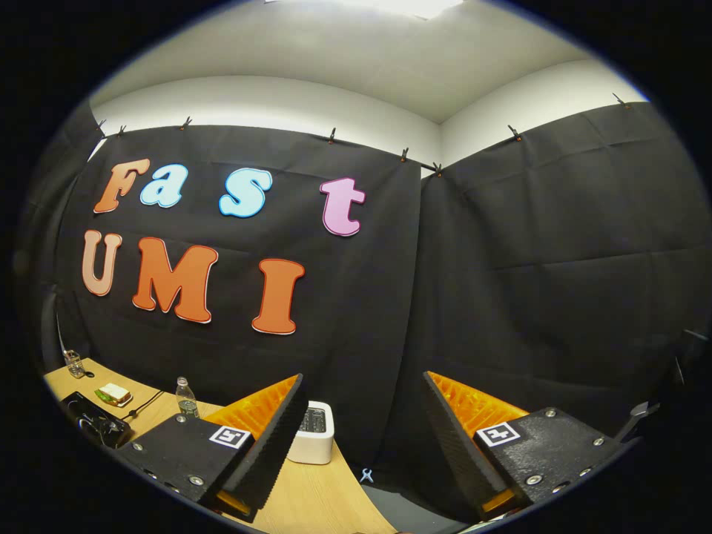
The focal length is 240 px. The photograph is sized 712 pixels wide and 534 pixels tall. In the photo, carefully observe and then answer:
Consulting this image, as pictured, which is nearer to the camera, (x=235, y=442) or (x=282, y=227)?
(x=235, y=442)

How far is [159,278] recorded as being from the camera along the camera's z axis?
2.085 ft

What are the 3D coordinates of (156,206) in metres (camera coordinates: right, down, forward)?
(-0.722, -0.277, 0.645)

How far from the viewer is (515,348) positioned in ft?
1.748

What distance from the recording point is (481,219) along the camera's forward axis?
75.3 centimetres

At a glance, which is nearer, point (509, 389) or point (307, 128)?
point (509, 389)

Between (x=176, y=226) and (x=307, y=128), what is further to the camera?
(x=307, y=128)

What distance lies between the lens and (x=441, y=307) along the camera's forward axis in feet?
2.729

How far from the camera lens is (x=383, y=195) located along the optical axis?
940 mm

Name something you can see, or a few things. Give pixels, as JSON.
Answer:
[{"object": "sandwich", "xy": [114, 394]}, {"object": "wooden table", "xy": [316, 496]}, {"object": "white toaster", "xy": [313, 433]}, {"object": "water bottle", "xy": [185, 398]}]

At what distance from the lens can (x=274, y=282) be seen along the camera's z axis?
0.768 metres

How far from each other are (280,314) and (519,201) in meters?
0.871

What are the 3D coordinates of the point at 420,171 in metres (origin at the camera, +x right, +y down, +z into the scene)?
(0.292, -0.500, 1.016)

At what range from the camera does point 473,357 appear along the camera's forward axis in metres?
0.646

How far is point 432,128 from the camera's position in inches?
65.37

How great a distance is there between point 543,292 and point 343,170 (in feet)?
2.722

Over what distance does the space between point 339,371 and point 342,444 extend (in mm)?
416

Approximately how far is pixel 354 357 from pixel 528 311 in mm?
607
